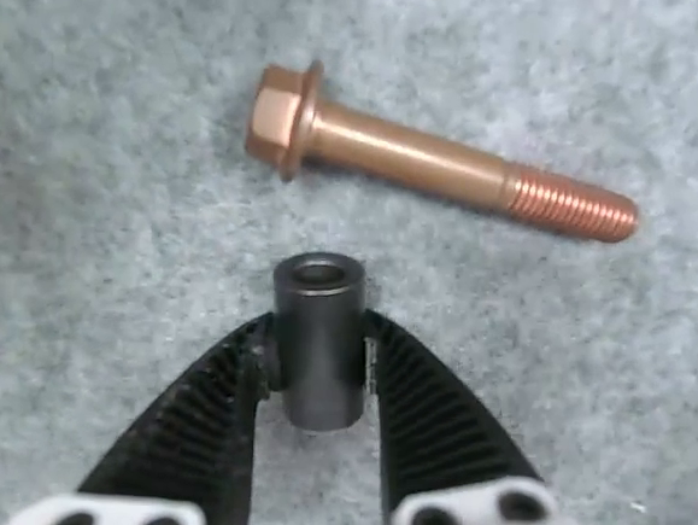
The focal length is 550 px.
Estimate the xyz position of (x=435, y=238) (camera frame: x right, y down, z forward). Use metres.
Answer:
(0.018, -0.005, 0.113)

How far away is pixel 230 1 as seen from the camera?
0.306 ft

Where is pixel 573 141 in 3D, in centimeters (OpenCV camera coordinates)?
(4.3, -2.3, 10.5)

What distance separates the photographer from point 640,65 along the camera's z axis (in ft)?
0.326

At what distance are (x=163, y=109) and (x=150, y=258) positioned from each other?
31 mm

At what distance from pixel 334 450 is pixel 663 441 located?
0.081 metres

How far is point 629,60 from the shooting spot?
99 mm

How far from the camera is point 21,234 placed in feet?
0.362

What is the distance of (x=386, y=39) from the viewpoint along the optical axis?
0.097 metres

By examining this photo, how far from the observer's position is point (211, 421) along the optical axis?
0.097 m

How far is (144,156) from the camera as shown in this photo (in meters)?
0.104

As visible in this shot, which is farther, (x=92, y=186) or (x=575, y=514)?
(x=575, y=514)

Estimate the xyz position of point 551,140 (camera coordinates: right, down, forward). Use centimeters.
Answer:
(3.8, -2.3, 10.5)

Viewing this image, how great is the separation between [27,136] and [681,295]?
13.6 cm

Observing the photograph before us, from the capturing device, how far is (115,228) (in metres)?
0.110

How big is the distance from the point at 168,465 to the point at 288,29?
0.076 m

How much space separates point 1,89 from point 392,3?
0.072 meters

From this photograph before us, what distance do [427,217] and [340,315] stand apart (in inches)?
1.10

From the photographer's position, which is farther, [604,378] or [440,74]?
[604,378]

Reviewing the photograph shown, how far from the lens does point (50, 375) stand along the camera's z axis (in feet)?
0.413

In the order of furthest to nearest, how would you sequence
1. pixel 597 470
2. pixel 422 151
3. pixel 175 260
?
pixel 597 470 → pixel 175 260 → pixel 422 151

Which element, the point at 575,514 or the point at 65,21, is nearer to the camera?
the point at 65,21

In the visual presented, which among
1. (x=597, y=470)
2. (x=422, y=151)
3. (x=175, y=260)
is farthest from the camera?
(x=597, y=470)
